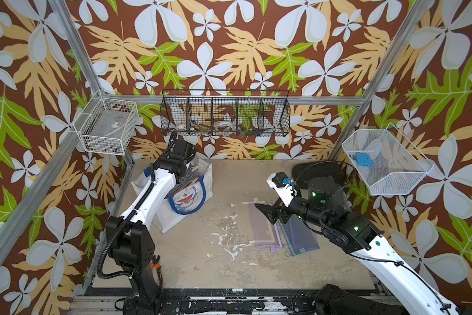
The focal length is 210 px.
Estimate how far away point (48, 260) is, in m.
0.664
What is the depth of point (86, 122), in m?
0.806
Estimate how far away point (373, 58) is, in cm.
84.0
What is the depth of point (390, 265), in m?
0.416
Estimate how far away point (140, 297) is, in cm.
62.2
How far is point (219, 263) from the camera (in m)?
0.873
